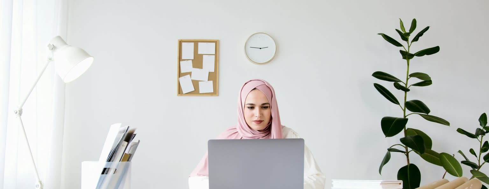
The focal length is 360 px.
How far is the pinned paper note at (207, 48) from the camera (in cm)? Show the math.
Edge pixels: (197, 48), (215, 48)
Real size: about 14.7 cm
Apparent size = 215 - 197 = 18 px
Distance = focal length * real size / apparent size = 360 * 14.7 / 18 = 294.0 cm
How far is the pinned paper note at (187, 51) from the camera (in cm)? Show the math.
Edge pixels: (187, 42), (187, 59)
Real size: about 14.3 cm
Apparent size = 59 - 42 = 17 px
Distance = focal length * real size / apparent size = 360 * 14.3 / 17 = 302.8 cm
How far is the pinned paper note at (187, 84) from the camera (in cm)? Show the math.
Edge pixels: (183, 76), (188, 92)
Real size: about 14.5 cm
Apparent size = sqrt((188 - 183)^2 + (92 - 76)^2) = 17 px
Distance = focal length * real size / apparent size = 360 * 14.5 / 17 = 307.1 cm
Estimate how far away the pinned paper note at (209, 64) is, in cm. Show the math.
Edge pixels: (209, 55), (209, 71)
Real size: about 14.1 cm
Apparent size = 71 - 55 = 16 px
Distance = focal length * real size / apparent size = 360 * 14.1 / 16 = 317.2 cm
